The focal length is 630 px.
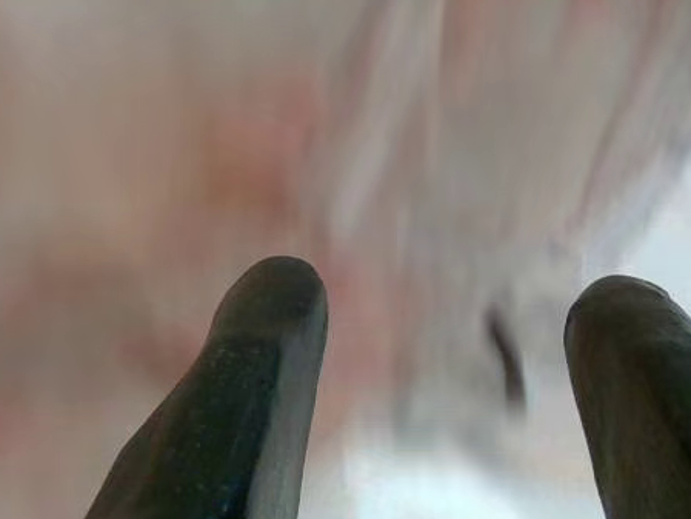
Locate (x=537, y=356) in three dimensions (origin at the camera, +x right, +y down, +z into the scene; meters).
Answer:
(0.234, 0.119, 0.743)

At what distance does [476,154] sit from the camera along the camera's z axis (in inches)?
11.32

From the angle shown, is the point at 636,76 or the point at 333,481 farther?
the point at 333,481

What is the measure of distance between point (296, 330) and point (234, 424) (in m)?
0.021

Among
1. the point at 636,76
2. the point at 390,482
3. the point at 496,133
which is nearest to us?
the point at 496,133

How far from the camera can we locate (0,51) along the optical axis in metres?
0.120

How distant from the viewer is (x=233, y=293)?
0.094 metres

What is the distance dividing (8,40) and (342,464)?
0.637m

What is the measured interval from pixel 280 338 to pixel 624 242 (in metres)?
0.824

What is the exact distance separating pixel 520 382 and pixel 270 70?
2.083 ft

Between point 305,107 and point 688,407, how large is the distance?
0.479 feet

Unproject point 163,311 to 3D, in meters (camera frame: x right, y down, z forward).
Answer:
(-0.057, 0.017, 0.203)

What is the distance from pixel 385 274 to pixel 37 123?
0.198m

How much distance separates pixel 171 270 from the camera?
19.1 cm

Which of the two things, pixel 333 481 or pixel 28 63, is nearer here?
pixel 28 63

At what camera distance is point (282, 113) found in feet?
0.597

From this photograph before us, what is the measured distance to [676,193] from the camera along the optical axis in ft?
2.714

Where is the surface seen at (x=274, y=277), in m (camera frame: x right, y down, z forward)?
(-0.011, 0.003, 0.096)

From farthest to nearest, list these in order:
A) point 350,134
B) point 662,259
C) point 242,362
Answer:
point 662,259
point 350,134
point 242,362

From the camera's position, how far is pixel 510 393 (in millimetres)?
721

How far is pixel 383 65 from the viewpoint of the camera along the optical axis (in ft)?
0.654

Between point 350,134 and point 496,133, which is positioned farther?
point 496,133

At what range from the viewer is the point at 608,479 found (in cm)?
8.3
